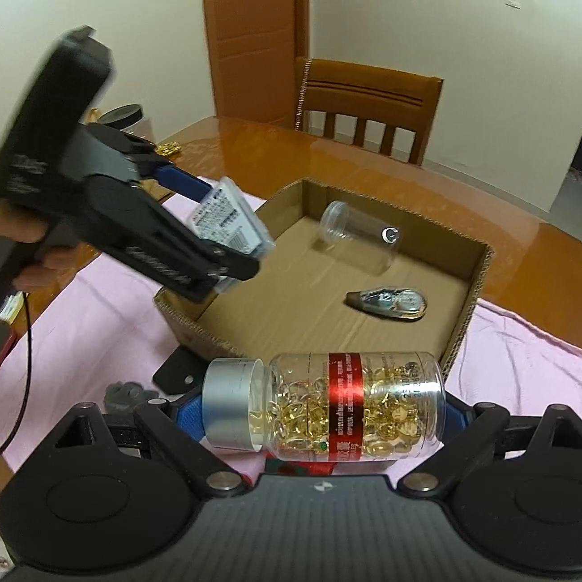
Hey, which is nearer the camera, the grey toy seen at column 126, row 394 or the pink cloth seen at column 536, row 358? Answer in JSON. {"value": "grey toy"}
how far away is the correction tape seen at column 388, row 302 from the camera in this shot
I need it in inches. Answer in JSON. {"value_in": 13.4}
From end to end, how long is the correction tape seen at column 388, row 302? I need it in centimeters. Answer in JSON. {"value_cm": 8.7}
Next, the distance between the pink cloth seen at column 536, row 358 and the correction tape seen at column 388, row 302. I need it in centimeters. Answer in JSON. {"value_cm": 19.0}
